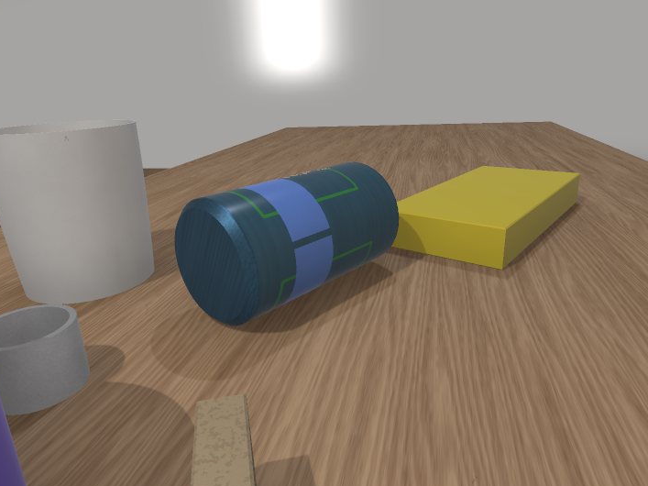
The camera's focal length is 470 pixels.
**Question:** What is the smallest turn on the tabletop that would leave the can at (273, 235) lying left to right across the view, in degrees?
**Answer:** Roughly 48°.

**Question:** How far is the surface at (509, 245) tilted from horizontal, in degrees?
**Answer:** Roughly 90°.

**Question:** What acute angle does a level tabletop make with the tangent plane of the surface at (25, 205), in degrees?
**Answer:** Roughly 88°.

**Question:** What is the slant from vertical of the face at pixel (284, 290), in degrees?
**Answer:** Roughly 23°.

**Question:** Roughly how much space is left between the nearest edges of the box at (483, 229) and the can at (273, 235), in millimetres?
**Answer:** Roughly 28mm.

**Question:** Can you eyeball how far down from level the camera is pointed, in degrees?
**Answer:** Roughly 19°.

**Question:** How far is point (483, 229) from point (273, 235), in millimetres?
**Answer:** Roughly 143mm.

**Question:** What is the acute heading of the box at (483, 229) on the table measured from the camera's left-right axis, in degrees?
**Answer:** Roughly 51°.

